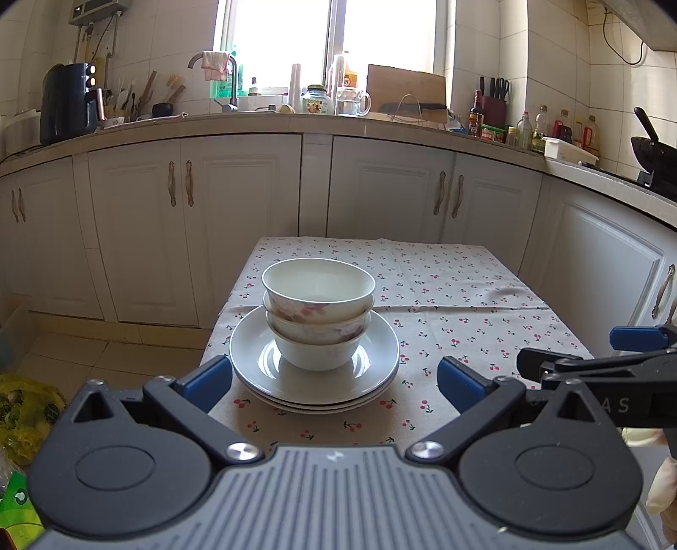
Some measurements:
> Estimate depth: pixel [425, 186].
90.2 cm
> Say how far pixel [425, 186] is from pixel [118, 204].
99.1 cm
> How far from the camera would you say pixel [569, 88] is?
91.9 cm
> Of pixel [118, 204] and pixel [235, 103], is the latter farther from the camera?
yep
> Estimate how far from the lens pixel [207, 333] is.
108.8 cm
